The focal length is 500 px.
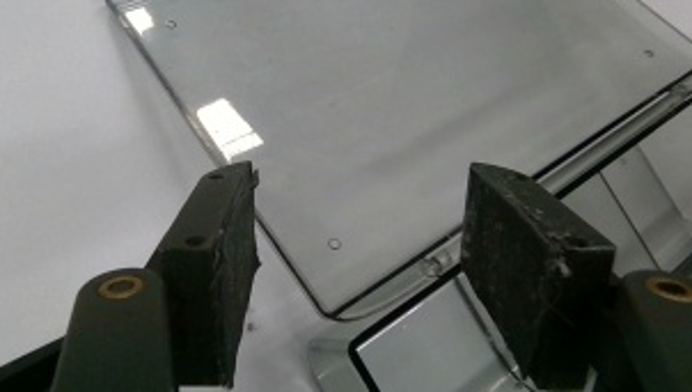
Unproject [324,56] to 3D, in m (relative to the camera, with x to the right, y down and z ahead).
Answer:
(-0.008, -0.051, 0.183)

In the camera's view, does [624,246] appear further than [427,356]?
Yes

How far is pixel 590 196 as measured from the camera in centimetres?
21.1

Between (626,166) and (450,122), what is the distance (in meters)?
0.09

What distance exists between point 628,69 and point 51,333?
10.23 inches

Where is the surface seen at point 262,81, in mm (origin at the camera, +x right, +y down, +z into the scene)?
(-29, -40, 171)

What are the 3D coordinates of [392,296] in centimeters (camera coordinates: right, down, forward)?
(1.1, 2.4, 11.9)

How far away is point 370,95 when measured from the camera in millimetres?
185

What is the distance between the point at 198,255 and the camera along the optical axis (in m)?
0.07

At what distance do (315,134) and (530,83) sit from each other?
0.10 metres

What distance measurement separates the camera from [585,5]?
0.24m

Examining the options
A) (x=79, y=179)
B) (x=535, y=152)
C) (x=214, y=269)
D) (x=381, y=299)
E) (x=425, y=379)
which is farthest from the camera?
(x=535, y=152)

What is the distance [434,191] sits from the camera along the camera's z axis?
0.604 feet

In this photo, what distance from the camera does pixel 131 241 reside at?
0.464ft

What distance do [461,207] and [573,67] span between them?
96 mm

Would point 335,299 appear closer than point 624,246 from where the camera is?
Yes

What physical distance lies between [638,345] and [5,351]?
0.14 meters

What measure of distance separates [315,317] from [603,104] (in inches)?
6.50

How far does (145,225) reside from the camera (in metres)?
0.14

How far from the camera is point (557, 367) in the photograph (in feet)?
0.25

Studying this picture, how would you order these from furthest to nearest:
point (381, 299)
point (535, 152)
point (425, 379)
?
point (535, 152)
point (425, 379)
point (381, 299)

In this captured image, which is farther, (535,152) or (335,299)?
(535,152)

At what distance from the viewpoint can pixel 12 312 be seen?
0.412 ft
